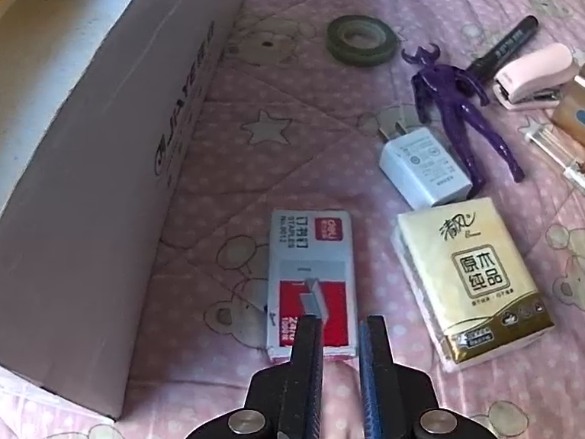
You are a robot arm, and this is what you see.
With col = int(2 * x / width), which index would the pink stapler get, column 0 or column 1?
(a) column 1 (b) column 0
a

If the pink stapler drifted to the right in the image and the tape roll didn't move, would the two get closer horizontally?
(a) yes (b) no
b

